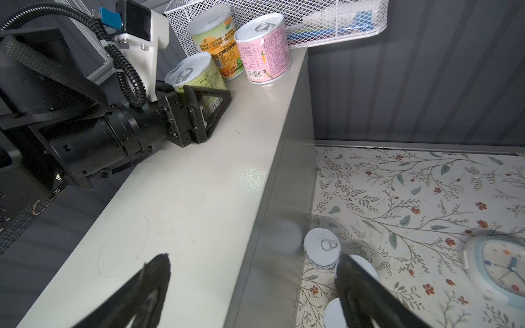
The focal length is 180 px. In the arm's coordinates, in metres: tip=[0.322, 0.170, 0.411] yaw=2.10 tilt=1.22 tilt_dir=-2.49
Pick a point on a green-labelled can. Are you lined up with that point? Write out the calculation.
Green-labelled can: at (195, 76)
Going straight down, the gripper lands at: (311, 319)
Gap right in the image ≈ -0.071 m
Gap up in the image ≈ 0.213 m
Image right, in the arm's axes = (cos(yaw), sin(yaw)) = (cos(2.10), sin(2.10)) = (-0.505, 0.863)
Image up, in the arm's axes = (-sin(yaw), cos(yaw)) = (-0.863, -0.505)
Move = gap right × image right + gap up × image up = -0.071 × (-0.505, 0.863) + 0.213 × (-0.863, -0.505) = (-0.148, -0.169) m
Target = tip + move = (0.322, 0.170) + (-0.148, -0.169) = (0.174, 0.001) m
Distance to move = √((-0.148)² + (-0.169)²) = 0.225 m
Lined up (within 0.02 m)? 0.225 ≥ 0.02, so no
